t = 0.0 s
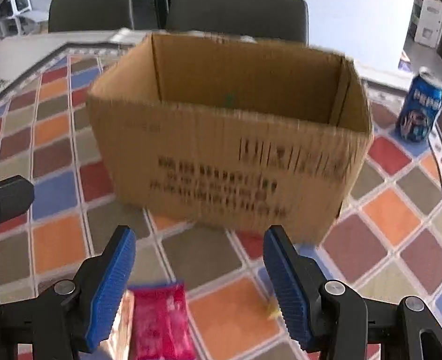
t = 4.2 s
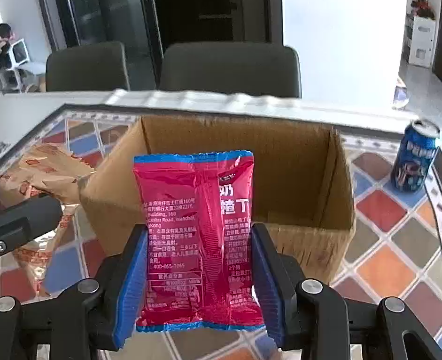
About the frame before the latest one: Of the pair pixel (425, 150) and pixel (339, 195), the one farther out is pixel (425, 150).
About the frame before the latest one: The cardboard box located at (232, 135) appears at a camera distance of 20.4 centimeters.
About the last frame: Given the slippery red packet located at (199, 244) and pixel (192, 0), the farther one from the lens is pixel (192, 0).
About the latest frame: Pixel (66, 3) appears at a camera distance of 147.7 centimeters.
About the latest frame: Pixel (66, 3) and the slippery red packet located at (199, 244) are 208.4 centimeters apart.
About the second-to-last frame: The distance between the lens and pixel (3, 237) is 29.2 centimeters.
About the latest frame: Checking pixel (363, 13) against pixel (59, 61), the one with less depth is pixel (59, 61).
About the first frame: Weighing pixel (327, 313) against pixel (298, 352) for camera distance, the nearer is pixel (327, 313).
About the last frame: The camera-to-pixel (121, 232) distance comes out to 24.9 centimeters.
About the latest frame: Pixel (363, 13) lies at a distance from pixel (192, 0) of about 253.4 centimeters.
